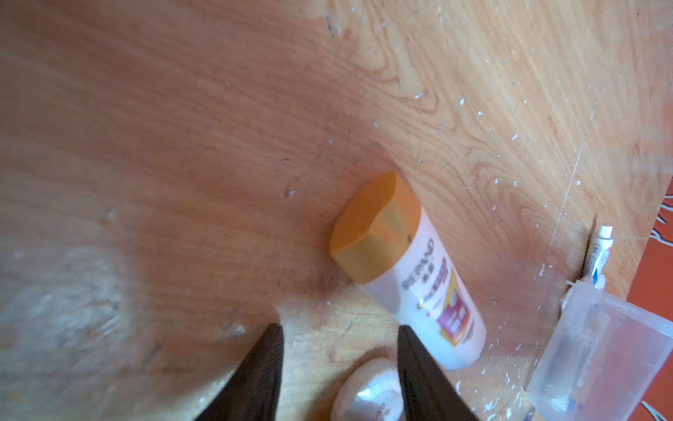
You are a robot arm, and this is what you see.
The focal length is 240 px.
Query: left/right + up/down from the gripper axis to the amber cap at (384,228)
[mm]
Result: right: 15 mm; up: 45 mm
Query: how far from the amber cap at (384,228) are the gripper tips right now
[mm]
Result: 48 mm
